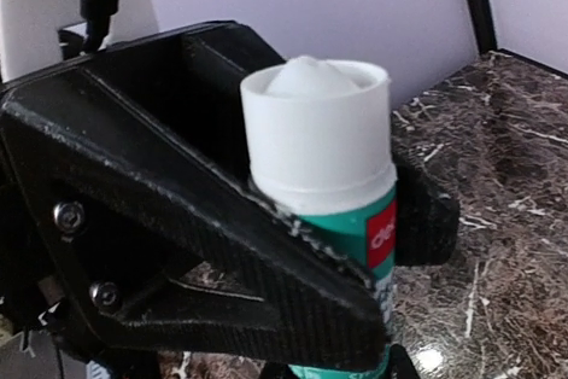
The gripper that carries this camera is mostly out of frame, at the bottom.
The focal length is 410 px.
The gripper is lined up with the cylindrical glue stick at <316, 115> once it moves 0 centimetres to the left and 7 centimetres up.
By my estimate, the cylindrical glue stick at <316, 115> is 5 centimetres from the camera.
